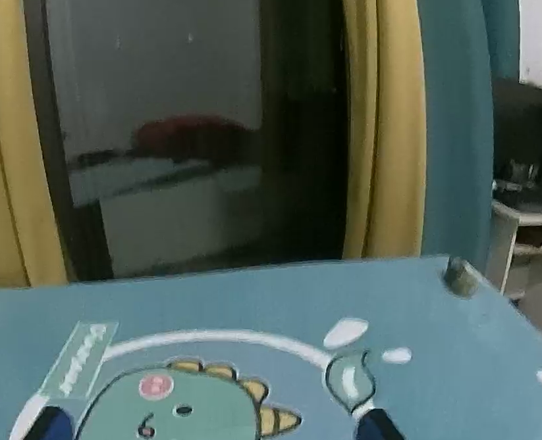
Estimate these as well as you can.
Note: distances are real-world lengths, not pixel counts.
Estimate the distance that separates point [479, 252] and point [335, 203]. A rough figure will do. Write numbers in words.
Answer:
Forty-three centimetres.
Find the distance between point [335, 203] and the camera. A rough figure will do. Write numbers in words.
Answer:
One hundred thirteen centimetres.
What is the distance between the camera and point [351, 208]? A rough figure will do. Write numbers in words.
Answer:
Ninety-six centimetres.
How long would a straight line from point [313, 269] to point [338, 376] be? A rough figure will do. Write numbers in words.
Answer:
Twenty-four centimetres.
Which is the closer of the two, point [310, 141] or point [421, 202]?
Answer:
Point [421, 202].
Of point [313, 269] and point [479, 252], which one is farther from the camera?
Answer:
Point [479, 252].
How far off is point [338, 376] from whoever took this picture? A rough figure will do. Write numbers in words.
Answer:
Thirty-eight centimetres.
